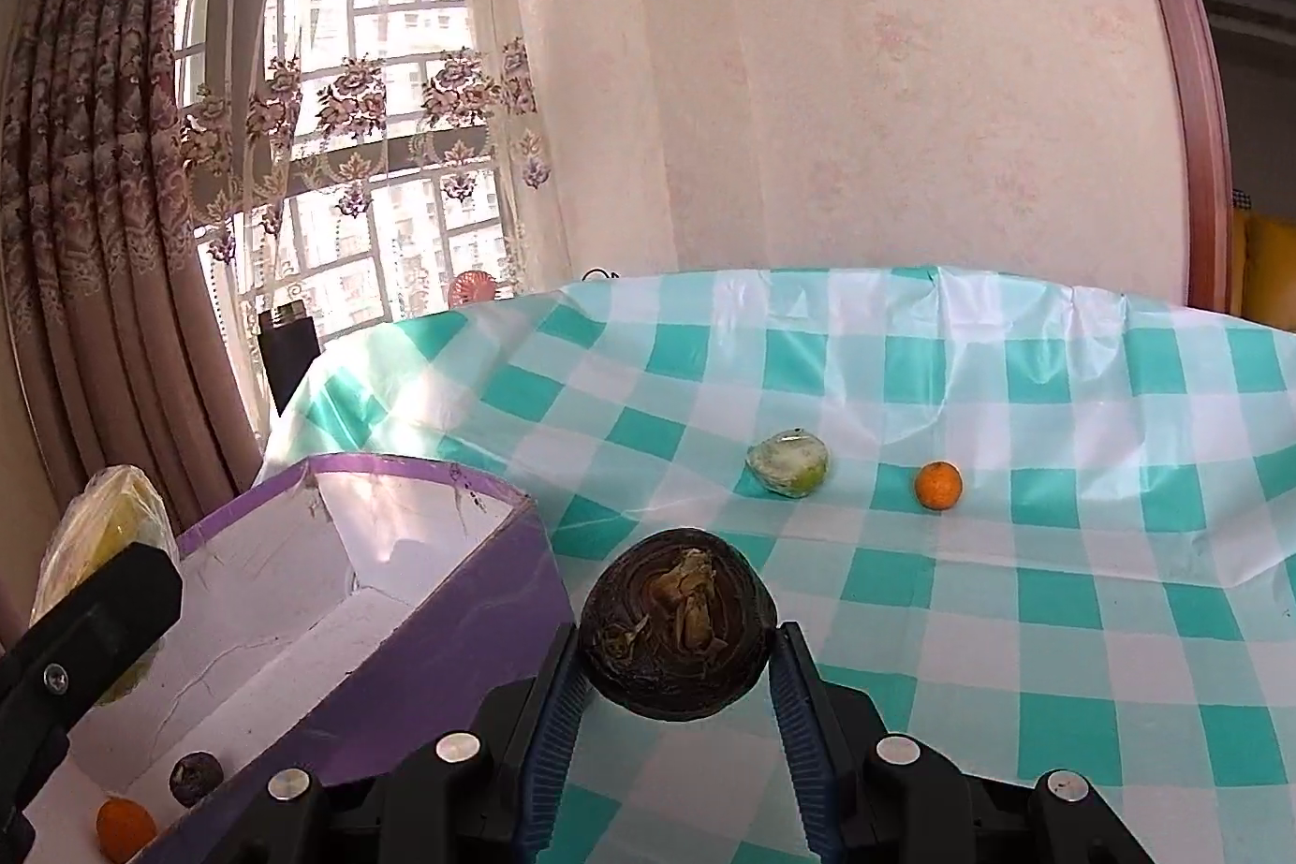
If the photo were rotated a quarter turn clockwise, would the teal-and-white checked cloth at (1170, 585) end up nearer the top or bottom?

Bottom.

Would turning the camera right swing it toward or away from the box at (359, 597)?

Away from.

